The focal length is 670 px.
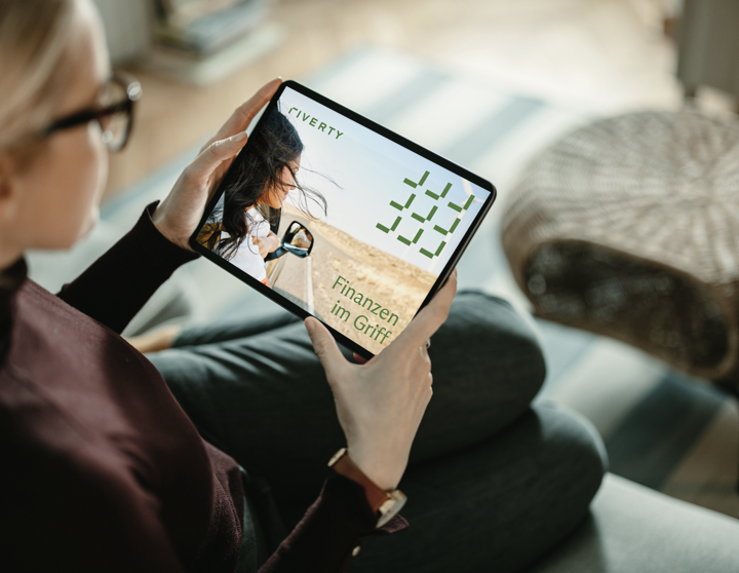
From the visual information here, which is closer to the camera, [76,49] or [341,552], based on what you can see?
[76,49]

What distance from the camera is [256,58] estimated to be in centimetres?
278

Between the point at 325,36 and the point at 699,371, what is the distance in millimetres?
2210

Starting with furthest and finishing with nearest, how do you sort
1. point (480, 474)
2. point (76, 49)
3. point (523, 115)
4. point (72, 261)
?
point (523, 115), point (72, 261), point (480, 474), point (76, 49)

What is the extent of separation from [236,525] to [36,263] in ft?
2.51

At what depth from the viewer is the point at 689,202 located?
4.40 ft

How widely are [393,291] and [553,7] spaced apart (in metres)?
2.80

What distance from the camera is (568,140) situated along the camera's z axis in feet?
5.07

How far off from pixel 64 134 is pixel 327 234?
31 cm

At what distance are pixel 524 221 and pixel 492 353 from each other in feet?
1.95

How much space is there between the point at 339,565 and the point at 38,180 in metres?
0.42

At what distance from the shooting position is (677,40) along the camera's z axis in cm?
208

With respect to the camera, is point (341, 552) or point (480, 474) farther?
point (480, 474)

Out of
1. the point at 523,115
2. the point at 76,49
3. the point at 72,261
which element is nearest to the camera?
the point at 76,49

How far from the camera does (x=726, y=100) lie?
2348mm

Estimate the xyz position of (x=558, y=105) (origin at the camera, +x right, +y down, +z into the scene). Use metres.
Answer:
(0.68, -0.65, 2.39)

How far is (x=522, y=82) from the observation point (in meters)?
2.55

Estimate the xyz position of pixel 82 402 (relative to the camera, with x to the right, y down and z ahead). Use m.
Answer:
(-0.22, 0.09, 0.52)

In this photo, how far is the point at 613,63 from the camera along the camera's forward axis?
2658mm

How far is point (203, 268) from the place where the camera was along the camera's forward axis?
72.4 inches

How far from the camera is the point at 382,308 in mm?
706

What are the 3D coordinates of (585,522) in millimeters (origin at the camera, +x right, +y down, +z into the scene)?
(278, 304, 862)

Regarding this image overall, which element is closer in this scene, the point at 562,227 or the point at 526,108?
the point at 562,227
